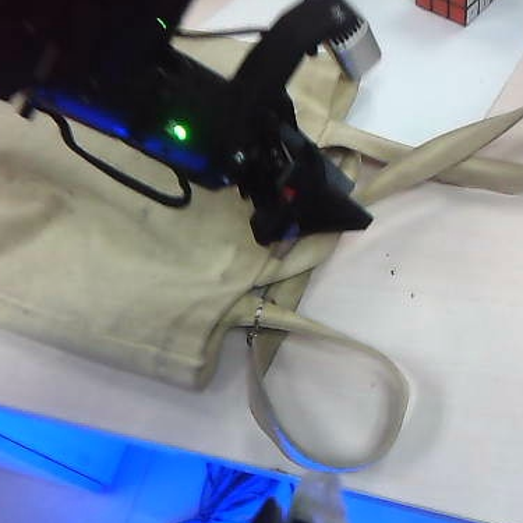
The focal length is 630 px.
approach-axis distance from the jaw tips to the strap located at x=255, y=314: 11.1 inches
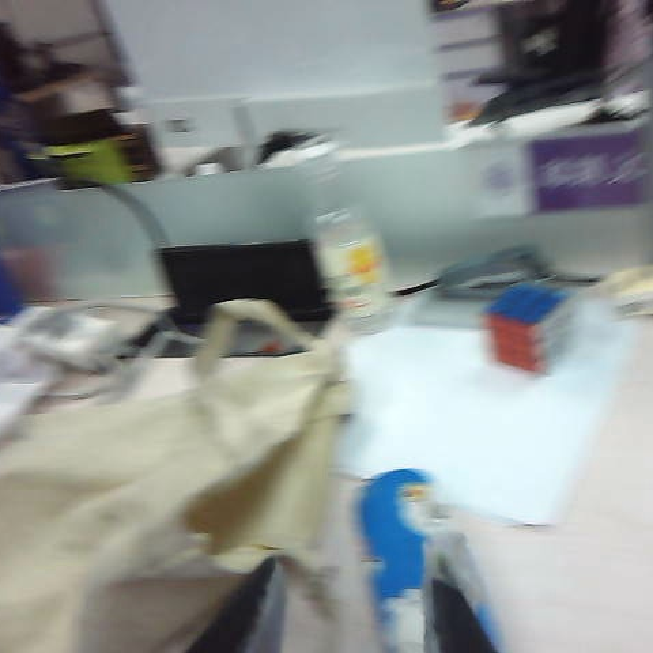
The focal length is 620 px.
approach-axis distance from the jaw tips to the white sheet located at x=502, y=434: 12.8 inches
